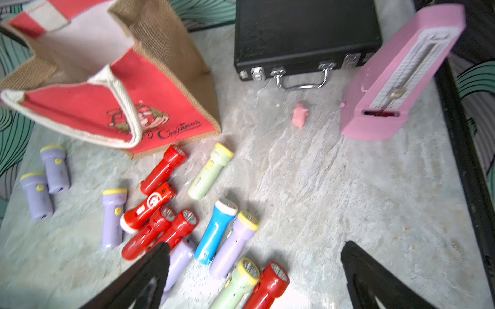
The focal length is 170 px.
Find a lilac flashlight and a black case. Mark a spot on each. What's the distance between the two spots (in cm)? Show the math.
Lilac flashlight: at (245, 226), depth: about 32.2 cm
Black case: at (291, 34), depth: about 37.8 cm
Offset across the image: about 38.1 cm
Depth offset = 37.8 - 32.2 = 5.6 cm
Distance = sqrt(offset across the image^2 + depth offset^2) = sqrt(38.1^2 + 5.6^2) = 38.5 cm
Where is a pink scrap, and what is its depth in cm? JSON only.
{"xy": [301, 113], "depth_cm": 36.6}
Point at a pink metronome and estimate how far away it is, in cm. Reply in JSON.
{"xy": [387, 85], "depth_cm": 24.9}
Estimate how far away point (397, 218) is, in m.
0.314
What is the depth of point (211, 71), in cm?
47.2
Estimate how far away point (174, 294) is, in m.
0.353
